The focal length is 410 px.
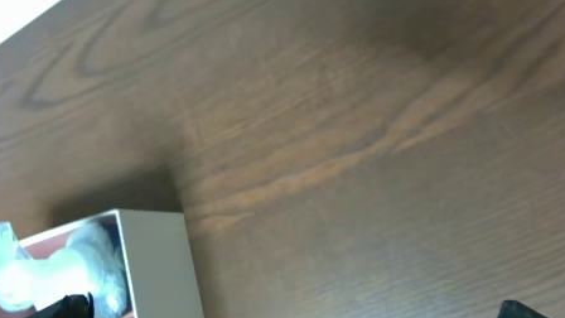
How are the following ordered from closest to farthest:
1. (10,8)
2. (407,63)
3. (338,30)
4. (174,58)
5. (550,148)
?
(550,148) → (407,63) → (338,30) → (174,58) → (10,8)

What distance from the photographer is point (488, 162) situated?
0.313 meters

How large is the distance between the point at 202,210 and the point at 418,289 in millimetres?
210

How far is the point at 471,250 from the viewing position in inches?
12.10

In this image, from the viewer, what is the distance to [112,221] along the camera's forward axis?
0.339 m

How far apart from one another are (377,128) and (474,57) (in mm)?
94

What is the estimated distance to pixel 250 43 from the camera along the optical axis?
408mm

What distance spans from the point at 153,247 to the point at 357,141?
198 mm

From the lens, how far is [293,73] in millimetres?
386

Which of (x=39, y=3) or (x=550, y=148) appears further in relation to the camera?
(x=39, y=3)

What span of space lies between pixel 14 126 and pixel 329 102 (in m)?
0.403

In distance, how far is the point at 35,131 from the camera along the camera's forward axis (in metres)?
0.500

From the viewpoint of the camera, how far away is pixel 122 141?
17.65 inches

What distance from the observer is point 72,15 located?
0.505 metres

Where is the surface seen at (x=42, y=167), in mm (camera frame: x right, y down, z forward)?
(-284, 10, 488)

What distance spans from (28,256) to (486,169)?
0.333 meters

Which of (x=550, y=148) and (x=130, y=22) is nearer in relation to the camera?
(x=550, y=148)

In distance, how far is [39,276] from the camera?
270 mm

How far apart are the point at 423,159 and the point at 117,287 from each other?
260 mm

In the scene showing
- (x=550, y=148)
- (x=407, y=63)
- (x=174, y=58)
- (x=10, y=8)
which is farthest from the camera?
(x=10, y=8)

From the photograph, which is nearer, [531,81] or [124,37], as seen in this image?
[531,81]

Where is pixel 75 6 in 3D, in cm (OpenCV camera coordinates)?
(-24.9, -18.2, 50.6)

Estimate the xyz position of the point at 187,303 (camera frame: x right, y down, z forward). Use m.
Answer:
(-0.086, 0.132, 0.366)
